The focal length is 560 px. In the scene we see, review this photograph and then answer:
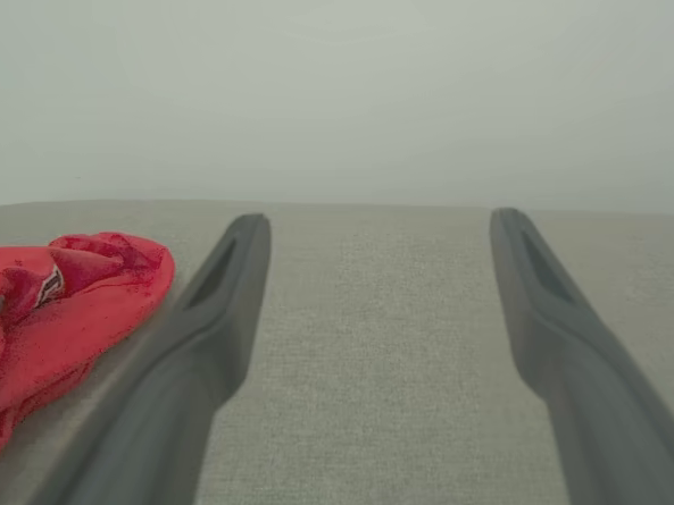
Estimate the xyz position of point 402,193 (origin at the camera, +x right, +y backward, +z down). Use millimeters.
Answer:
(81, -689, -74)

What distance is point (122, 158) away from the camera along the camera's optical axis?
0.692 m

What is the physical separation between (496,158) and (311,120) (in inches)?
8.97

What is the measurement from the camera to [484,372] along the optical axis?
30.7 centimetres

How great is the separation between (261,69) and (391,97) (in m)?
0.150

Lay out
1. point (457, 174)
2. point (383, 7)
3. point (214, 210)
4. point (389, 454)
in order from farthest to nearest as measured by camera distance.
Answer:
point (457, 174)
point (383, 7)
point (214, 210)
point (389, 454)

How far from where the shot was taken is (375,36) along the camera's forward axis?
1.953 feet

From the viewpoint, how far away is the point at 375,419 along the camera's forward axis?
0.928 ft

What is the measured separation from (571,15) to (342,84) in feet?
0.882

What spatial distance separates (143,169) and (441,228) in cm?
40.7

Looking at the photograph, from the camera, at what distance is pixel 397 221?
0.469 m

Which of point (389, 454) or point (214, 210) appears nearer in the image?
point (389, 454)

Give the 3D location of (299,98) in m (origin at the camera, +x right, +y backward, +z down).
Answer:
(-0.044, -0.637, -0.179)

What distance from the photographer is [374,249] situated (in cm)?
42.7

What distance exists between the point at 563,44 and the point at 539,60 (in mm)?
32

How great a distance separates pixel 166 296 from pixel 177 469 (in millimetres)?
307

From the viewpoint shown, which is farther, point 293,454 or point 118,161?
point 118,161

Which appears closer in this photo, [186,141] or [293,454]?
[293,454]

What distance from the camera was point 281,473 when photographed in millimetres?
262

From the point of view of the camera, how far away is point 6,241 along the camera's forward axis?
0.456 meters

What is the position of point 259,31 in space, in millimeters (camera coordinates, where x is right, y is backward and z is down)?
(-86, -602, -244)

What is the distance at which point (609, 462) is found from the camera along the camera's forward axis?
0.061m

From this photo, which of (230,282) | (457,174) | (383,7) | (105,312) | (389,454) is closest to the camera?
(230,282)
